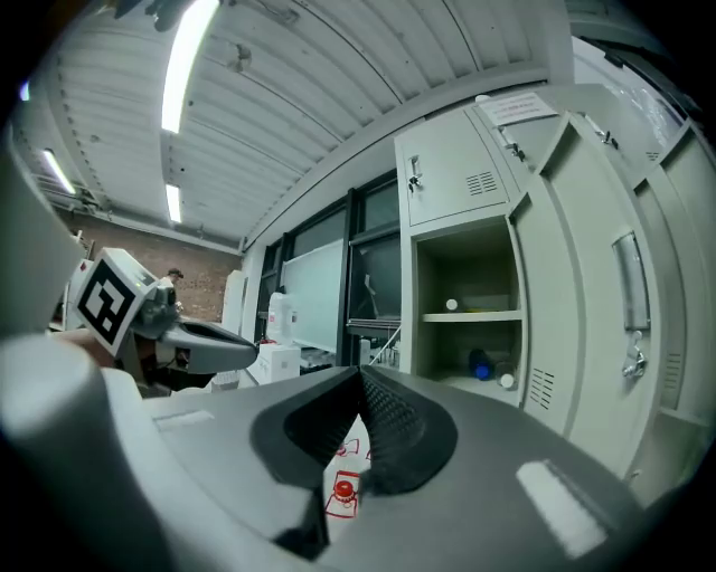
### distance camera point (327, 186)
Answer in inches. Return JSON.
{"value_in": 71}

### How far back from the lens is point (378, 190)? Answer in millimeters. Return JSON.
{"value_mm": 1732}

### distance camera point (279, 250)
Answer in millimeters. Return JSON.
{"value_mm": 3146}

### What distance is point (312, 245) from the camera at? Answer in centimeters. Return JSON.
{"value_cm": 241}

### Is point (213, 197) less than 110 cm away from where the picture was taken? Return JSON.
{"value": false}

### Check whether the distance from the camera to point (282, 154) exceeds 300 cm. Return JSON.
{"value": false}

